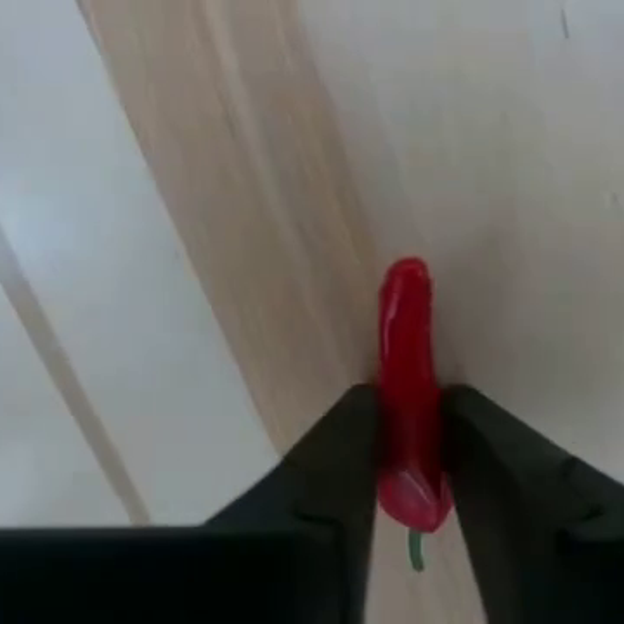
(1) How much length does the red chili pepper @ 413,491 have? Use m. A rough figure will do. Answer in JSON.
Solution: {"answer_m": 0.05}
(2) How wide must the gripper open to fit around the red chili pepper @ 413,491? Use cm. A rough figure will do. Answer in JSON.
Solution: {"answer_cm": 1}
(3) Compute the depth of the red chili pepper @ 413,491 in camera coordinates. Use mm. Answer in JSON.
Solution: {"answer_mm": 101}
